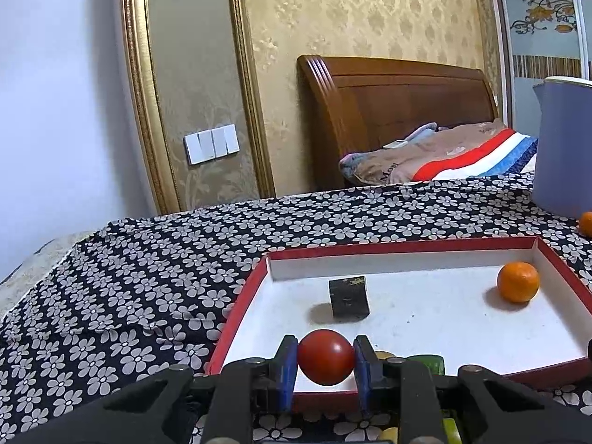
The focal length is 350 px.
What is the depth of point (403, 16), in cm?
152.0
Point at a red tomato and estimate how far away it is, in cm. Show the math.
Pixel: (324, 352)
Endpoints: (306, 376), (344, 338)
Size in pixels = √((344 − 306)² + (376 − 338)²) = 54 px
Physical size ≈ 2.2 cm
Depth = focal length × physical size ÷ size in pixels = 350 × 2.2 ÷ 54 = 14.3 cm
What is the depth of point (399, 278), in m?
0.37
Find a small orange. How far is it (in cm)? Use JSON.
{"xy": [518, 281], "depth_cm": 29.4}
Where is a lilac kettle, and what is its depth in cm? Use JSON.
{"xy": [575, 178], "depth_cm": 45.0}
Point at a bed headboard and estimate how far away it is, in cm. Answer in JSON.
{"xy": [360, 104], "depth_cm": 131.4}
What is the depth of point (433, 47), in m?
1.77
